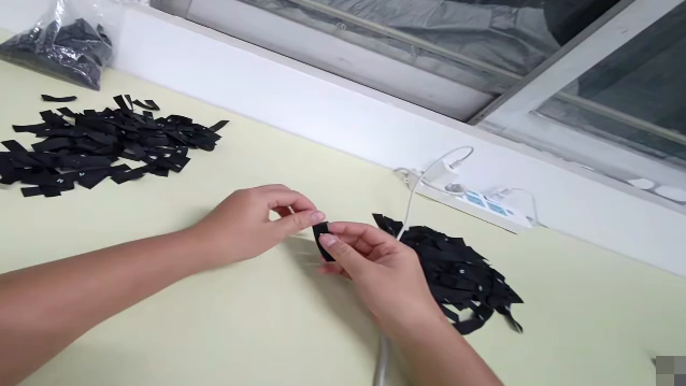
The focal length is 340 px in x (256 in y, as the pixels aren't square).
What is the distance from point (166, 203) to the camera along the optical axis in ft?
1.124

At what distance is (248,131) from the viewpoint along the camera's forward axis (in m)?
0.568

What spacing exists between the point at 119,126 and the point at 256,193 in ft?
0.765

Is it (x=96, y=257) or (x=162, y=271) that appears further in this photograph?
(x=162, y=271)

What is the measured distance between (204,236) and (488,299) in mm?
396

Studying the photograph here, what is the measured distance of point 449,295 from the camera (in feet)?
1.599

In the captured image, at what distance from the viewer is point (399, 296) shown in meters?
0.328

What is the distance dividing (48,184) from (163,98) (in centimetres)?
32.0

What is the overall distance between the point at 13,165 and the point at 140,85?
1.083ft

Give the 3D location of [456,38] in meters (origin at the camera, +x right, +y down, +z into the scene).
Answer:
(0.248, -0.466, 0.842)

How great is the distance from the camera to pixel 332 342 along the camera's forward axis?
335 mm

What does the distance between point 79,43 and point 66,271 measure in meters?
0.500

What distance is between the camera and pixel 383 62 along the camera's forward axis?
69.2 centimetres

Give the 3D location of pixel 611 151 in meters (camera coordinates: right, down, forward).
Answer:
(0.490, -0.116, 0.843)

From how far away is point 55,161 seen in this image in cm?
29.8

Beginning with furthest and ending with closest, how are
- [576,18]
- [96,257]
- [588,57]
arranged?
[576,18] → [588,57] → [96,257]

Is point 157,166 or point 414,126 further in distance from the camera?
point 414,126

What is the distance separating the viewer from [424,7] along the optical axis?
31.06 inches

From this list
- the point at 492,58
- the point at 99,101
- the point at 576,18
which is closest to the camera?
the point at 99,101

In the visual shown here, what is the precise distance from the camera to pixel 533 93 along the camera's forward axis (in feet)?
2.357

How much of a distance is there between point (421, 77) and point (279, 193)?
21.58 inches

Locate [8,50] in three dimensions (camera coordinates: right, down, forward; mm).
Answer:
(-498, -286, 376)

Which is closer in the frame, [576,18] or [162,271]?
[162,271]
